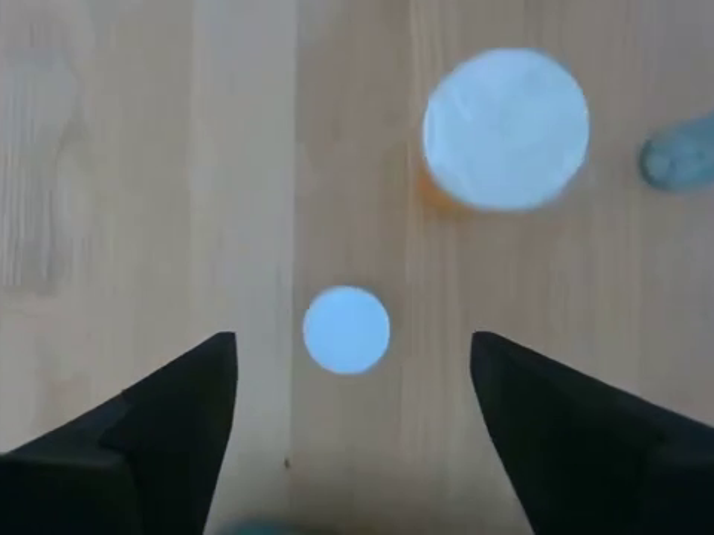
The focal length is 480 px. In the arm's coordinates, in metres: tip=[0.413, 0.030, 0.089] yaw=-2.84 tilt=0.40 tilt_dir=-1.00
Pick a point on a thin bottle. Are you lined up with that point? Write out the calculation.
Thin bottle: at (345, 330)
Going straight down, the gripper lands at: (360, 340)
Error right in the image ≈ -0.004 m
Error up in the image ≈ 0.003 m
Image right, in the arm's axes = (cos(yaw), sin(yaw)) = (cos(-2.84), sin(-2.84)) = (-0.955, -0.297)
Image up, in the arm's axes = (-sin(yaw), cos(yaw)) = (0.297, -0.955)
Move = error right × image right + error up × image up = -0.004 × (-0.955, -0.297) + 0.003 × (0.297, -0.955) = (0.005, -0.002) m
New position = tip + move = (0.413, 0.030) + (0.005, -0.002) = (0.418, 0.028) m
Length of the move = √(0.005² + (-0.002)²) = 0.005 m
Lined up (within 0.02 m)? 0.005 < 0.02, so yes
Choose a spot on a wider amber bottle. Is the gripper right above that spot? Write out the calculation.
Wider amber bottle: at (506, 127)
Going straight down, the gripper lands at: (360, 340)
Error right in the image ≈ 0.041 m
Error up in the image ≈ 0.060 m
Image right, in the arm's axes = (cos(yaw), sin(yaw)) = (cos(-2.84), sin(-2.84)) = (-0.955, -0.297)
Image up, in the arm's axes = (-sin(yaw), cos(yaw)) = (0.297, -0.955)
Move = error right × image right + error up × image up = 0.041 × (-0.955, -0.297) + 0.060 × (0.297, -0.955) = (-0.021, -0.069) m
New position = tip + move = (0.413, 0.030) + (-0.021, -0.069) = (0.392, -0.039) m
Length of the move = √((-0.021)² + (-0.069)²) = 0.072 m
Lined up (within 0.02 m)? 0.072 ≥ 0.02, so no
